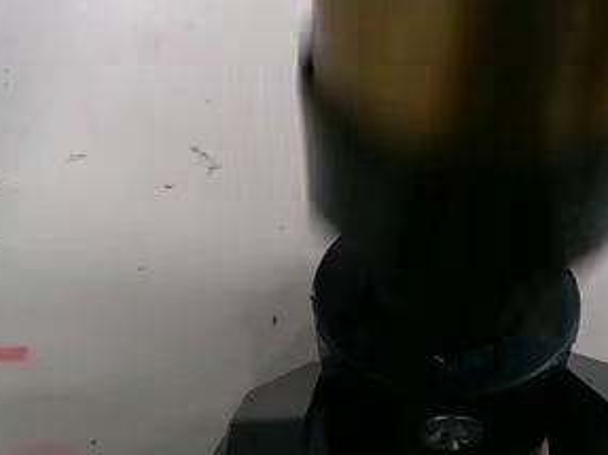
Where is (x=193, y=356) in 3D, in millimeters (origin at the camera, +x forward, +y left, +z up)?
(114, 15, -18)

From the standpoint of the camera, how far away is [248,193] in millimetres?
139

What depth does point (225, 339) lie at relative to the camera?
116 millimetres

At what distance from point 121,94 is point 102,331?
2.31 inches

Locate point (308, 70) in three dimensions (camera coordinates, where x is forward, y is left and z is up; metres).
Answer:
(0.070, 0.000, 0.013)

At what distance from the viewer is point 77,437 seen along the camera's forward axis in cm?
10.5

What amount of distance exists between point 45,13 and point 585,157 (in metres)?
0.148

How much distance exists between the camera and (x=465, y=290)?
0.075 metres

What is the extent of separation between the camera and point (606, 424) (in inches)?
2.93

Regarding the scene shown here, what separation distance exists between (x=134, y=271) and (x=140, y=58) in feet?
0.195

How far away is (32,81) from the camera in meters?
0.166

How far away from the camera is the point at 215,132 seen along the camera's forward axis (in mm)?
151

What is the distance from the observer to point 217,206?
137 millimetres

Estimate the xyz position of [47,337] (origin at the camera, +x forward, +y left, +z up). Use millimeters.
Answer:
(118, 36, -16)

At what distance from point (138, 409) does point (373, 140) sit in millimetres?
59

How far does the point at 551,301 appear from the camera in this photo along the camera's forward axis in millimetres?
85
